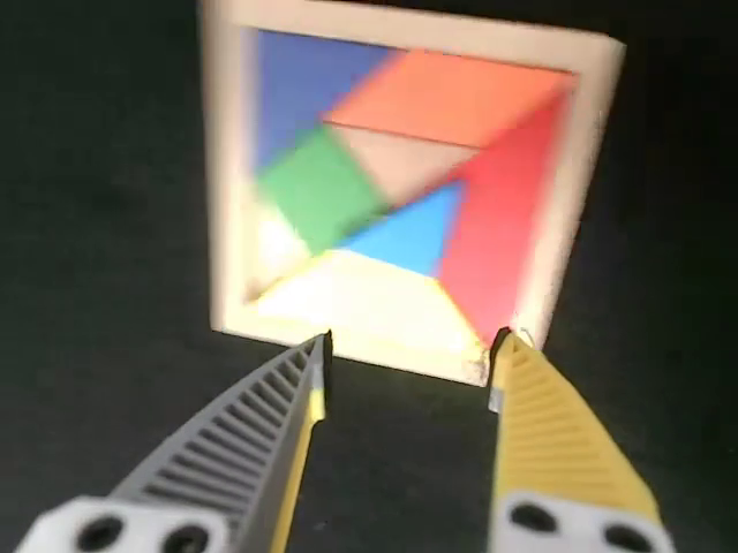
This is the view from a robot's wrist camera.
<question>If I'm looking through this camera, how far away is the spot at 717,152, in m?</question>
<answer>The depth is 0.164 m.</answer>
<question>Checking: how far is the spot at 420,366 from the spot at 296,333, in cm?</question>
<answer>Around 5.1 cm, point to point.</answer>
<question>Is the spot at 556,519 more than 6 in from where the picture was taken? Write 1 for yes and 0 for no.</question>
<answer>0</answer>
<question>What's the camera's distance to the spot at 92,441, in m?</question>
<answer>0.261 m from the camera.</answer>
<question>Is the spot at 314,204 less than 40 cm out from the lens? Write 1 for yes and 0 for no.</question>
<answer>1</answer>
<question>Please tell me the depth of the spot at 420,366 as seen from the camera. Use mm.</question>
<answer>Looks like 207 mm.</answer>
